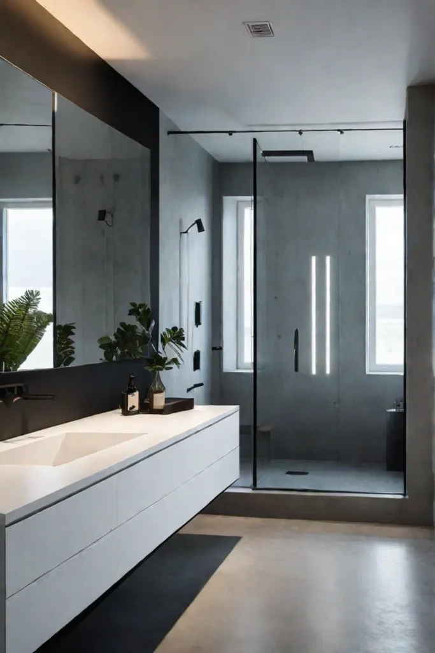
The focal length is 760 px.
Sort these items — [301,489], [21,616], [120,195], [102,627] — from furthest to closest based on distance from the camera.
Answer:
[301,489] → [120,195] → [102,627] → [21,616]

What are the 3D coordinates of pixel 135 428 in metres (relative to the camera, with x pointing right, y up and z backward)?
(-0.35, -0.44, -3.24)

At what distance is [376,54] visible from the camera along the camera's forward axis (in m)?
3.84

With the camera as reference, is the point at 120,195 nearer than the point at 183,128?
Yes

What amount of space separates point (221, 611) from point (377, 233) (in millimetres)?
3465

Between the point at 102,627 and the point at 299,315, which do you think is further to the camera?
the point at 299,315

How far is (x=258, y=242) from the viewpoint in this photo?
5.34 metres

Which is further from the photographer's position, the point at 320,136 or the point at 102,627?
the point at 320,136

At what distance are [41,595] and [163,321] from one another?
10.2 ft

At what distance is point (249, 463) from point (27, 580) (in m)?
3.71

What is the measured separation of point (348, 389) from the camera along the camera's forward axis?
213 inches

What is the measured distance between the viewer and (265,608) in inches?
128

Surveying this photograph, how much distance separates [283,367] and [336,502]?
3.38ft

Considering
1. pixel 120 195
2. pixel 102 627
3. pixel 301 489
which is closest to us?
pixel 102 627

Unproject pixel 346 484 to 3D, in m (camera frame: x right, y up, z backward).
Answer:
(0.85, -1.05, -5.05)

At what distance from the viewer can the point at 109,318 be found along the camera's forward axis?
12.8ft

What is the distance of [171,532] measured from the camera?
9.95 ft

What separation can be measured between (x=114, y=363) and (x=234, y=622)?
1.57 metres

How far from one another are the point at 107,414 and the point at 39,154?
4.41ft

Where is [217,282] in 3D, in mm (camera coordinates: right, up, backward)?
(0, 375, -6539)

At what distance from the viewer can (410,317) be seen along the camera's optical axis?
15.2ft

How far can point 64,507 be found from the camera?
2.06m

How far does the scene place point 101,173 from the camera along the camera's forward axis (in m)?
3.82
